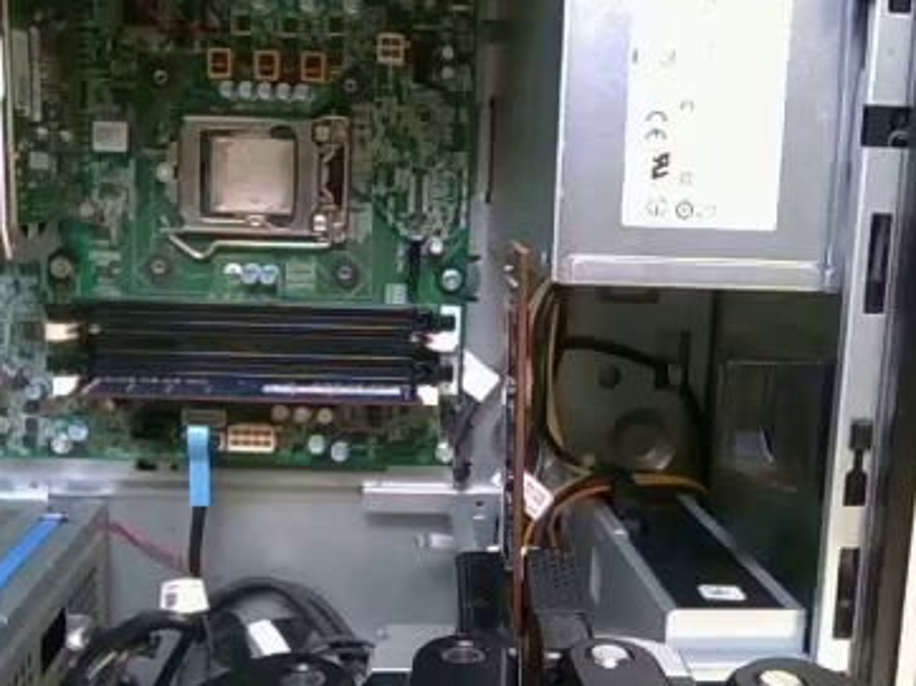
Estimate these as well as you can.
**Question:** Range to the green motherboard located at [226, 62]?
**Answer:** The green motherboard located at [226, 62] sits about 39.0 cm away.

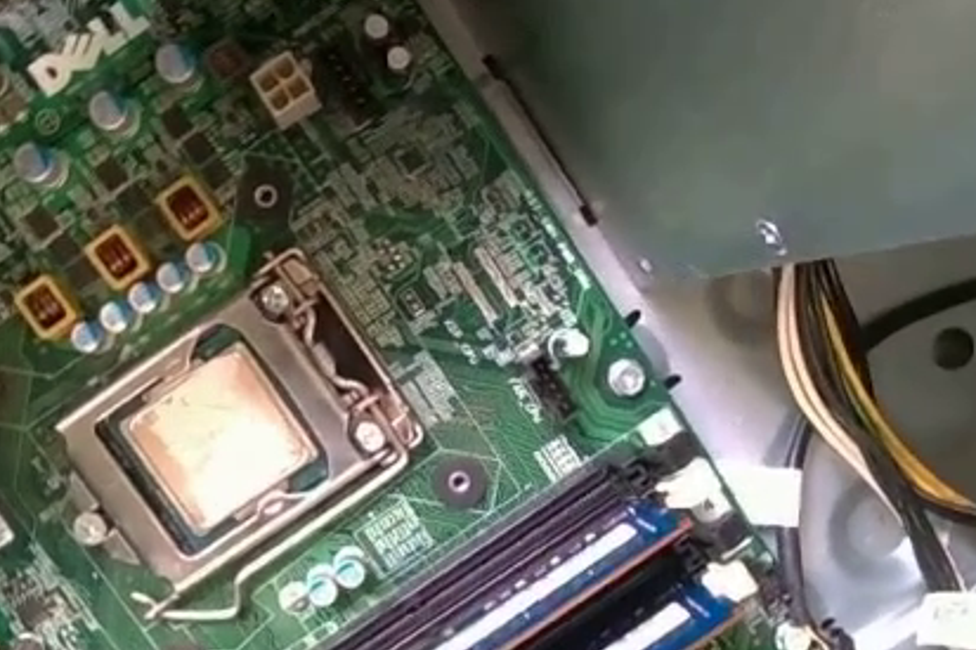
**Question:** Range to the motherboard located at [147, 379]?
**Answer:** The motherboard located at [147, 379] sits about 19.9 cm away.

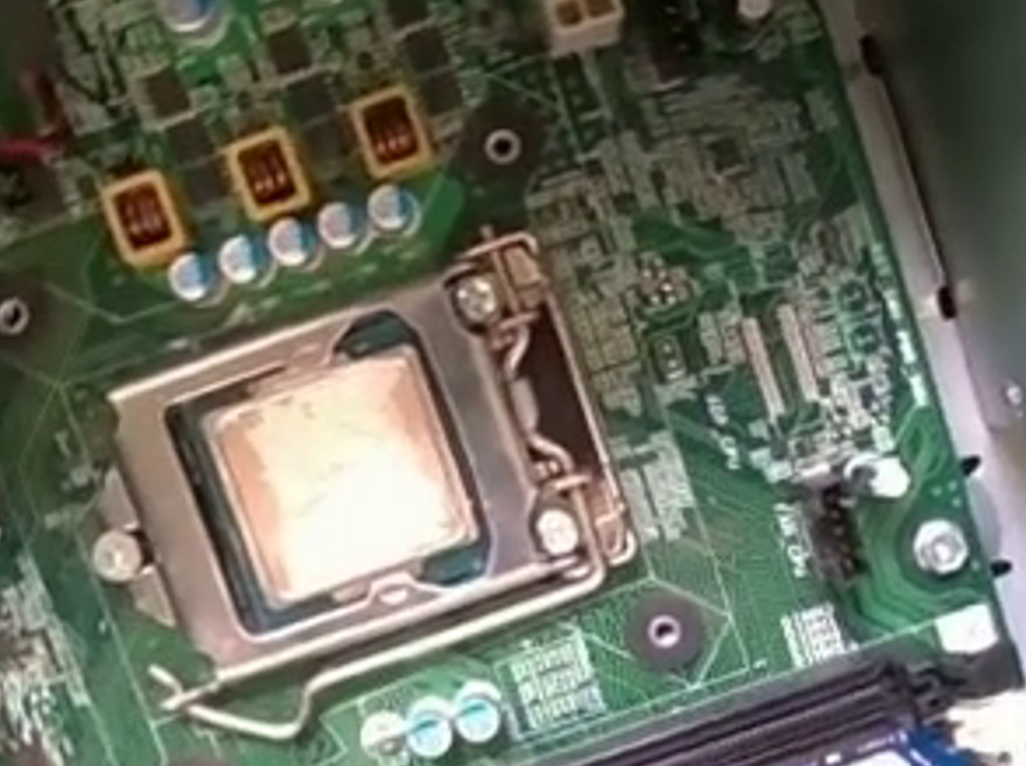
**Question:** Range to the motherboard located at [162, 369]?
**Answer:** The motherboard located at [162, 369] sits about 19.9 cm away.

